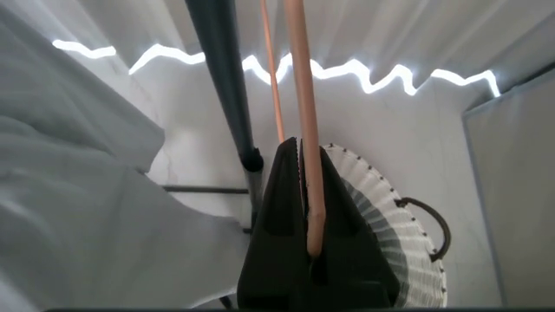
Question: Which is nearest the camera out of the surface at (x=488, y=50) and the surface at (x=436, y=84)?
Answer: The surface at (x=488, y=50).

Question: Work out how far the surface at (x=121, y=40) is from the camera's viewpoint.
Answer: 41.5 in.

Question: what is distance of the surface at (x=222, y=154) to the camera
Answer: 43.0 in.

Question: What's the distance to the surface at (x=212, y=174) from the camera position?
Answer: 42.1 in.

